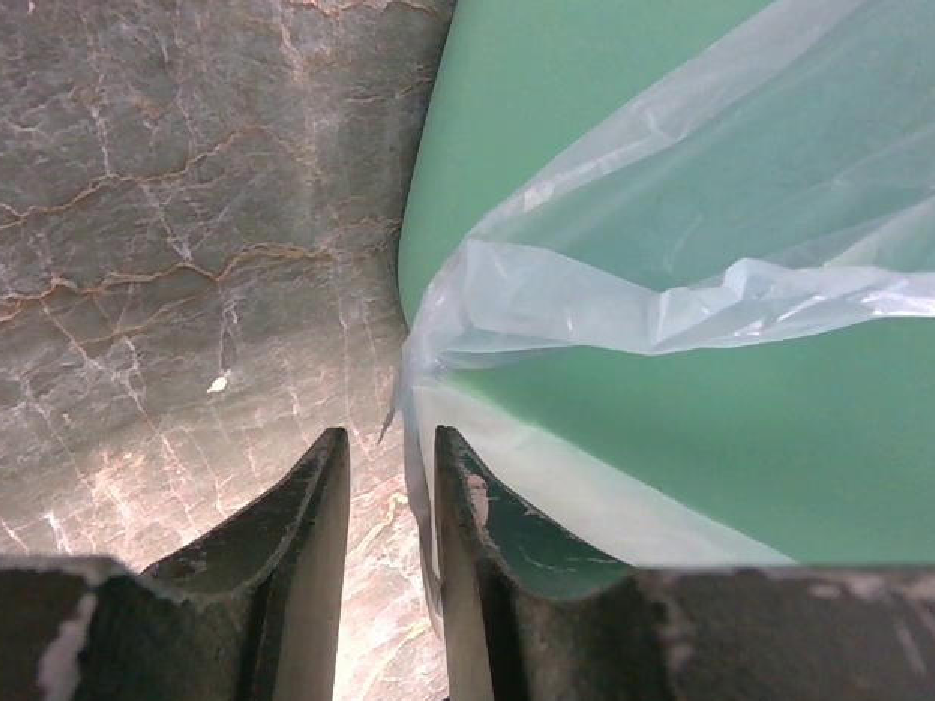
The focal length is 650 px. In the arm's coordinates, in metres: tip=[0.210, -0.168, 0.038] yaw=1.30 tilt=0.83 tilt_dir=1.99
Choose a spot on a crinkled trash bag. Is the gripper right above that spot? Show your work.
Crinkled trash bag: pixel (787, 201)
Spot straight below the gripper: (310, 396)
Gap right in the image ≈ 0.038 m
Gap up in the image ≈ 0.057 m
Image right, in the arm's axes = (cos(yaw), sin(yaw)) = (cos(1.30), sin(1.30)) = (0.267, 0.964)
Image up, in the arm's axes = (-sin(yaw), cos(yaw)) = (-0.964, 0.267)
Move = gap right × image right + gap up × image up = 0.038 × (0.267, 0.964) + 0.057 × (-0.964, 0.267) = (-0.045, 0.052) m
New position = tip + move = (0.210, -0.168) + (-0.045, 0.052) = (0.165, -0.116) m
Length of the move = √((-0.045)² + 0.052²) = 0.069 m
Lined up (within 0.02 m)? 0.069 ≥ 0.02, so no
